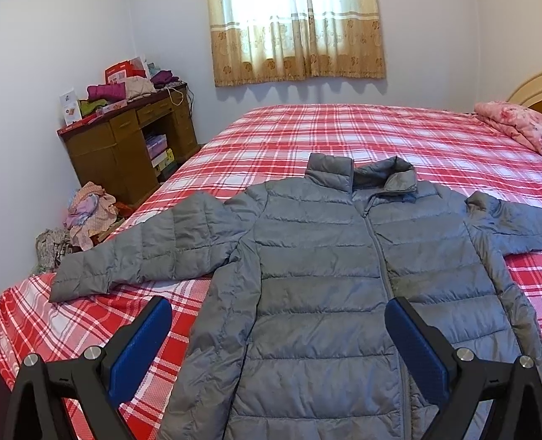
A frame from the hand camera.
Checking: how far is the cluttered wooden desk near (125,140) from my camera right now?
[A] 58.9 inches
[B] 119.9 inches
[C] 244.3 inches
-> A
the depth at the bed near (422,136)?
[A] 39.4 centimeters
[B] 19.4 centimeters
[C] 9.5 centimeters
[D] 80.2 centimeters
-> D
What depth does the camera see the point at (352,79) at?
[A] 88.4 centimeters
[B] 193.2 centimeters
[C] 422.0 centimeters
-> B
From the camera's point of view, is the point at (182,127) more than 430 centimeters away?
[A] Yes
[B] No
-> B
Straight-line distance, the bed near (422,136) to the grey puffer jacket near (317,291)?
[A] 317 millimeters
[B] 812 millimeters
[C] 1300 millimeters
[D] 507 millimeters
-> B
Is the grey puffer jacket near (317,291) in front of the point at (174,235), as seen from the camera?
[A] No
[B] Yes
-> B
